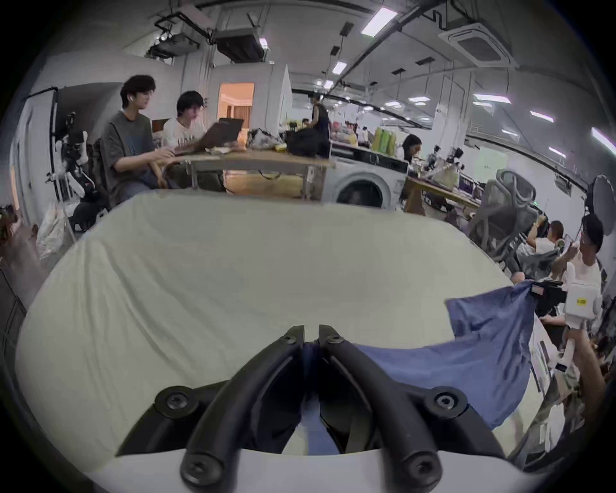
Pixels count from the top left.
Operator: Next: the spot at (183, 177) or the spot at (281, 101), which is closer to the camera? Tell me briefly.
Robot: That's the spot at (183, 177).
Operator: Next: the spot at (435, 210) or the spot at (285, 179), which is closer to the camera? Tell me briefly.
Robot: That's the spot at (285, 179).
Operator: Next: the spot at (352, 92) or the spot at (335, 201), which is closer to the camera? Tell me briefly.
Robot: That's the spot at (335, 201).
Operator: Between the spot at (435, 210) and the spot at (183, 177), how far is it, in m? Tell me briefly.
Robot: roughly 4.58 metres
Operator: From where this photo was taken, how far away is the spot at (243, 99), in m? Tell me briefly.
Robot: 4.30 metres from the camera.
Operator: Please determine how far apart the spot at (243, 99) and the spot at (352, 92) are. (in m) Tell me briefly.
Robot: Around 4.48 metres, point to point.
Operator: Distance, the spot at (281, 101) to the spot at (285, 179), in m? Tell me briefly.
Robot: Straight line: 5.10 metres.
